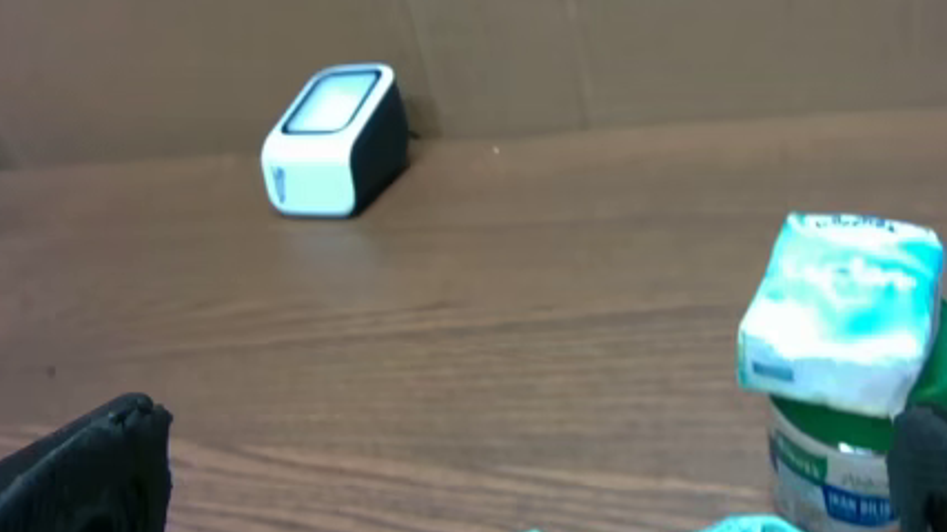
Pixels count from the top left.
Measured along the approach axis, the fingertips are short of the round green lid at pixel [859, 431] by 89 mm.
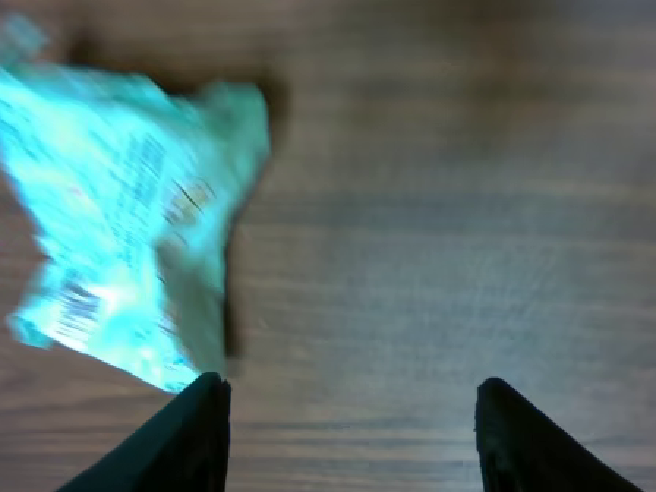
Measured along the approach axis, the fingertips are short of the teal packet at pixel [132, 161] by 47 mm.
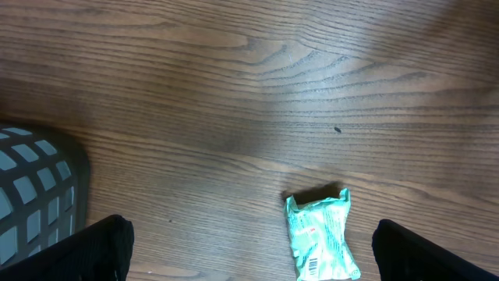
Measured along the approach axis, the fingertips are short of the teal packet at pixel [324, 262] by 124 mm.
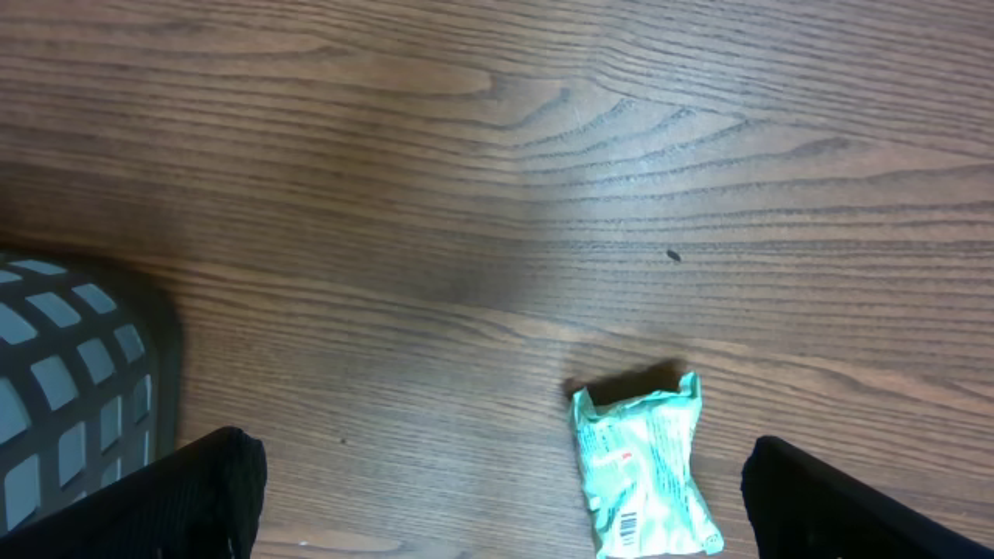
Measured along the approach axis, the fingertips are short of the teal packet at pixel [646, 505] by 127 mm.
